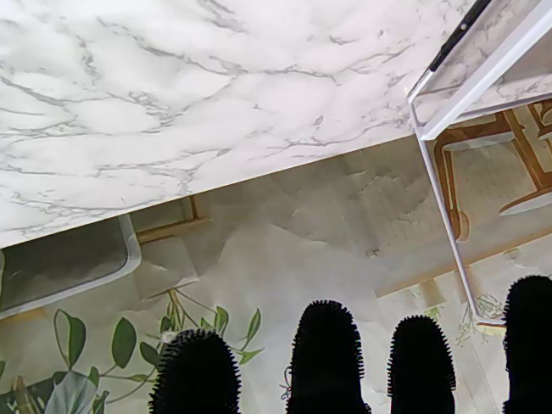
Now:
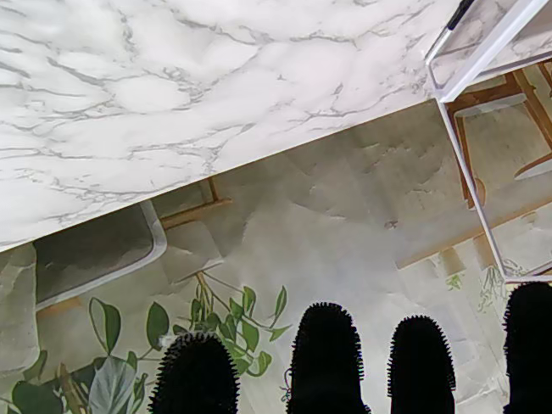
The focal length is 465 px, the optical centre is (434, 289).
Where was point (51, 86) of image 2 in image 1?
[6, 104]
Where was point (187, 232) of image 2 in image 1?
[164, 248]
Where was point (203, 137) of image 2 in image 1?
[176, 159]
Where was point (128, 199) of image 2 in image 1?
[97, 215]
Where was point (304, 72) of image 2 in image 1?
[282, 103]
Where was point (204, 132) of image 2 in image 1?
[177, 155]
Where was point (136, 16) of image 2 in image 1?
[96, 42]
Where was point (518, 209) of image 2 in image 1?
[501, 245]
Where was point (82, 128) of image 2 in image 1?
[43, 145]
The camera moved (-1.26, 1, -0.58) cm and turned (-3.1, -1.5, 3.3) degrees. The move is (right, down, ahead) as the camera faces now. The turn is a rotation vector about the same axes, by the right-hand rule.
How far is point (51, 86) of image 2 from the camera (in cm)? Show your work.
Same point in image 1: (6, 104)
Lens distortion: too large to triangulate
Depth ~ 18.9 cm
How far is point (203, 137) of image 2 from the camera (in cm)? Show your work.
Same point in image 1: (176, 159)
Lens distortion: small
Without the rotation = (176, 159) rotated by (3.1, 1.5, -3.3) degrees = (180, 148)
Shift in x = 180 - 203 = -23 px
Pixels from centre = 180 - 434 = -254 px
Depth = (focal length * move right - pixels from centre * move ahead) / shift = (465 * (-1.26) - (-254) * (-0.58)) / (-23) = (-585.9 - 147.32) / (-23) = -733.22 / (-23) = 31.9 cm
